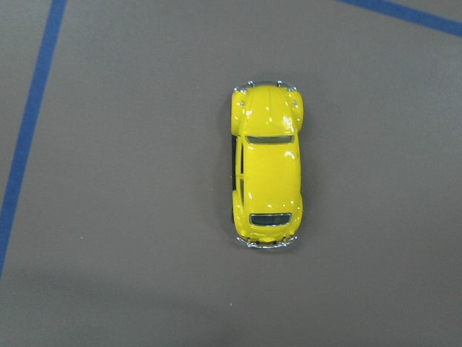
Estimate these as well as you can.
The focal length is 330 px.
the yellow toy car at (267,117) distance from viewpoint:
19.9 cm
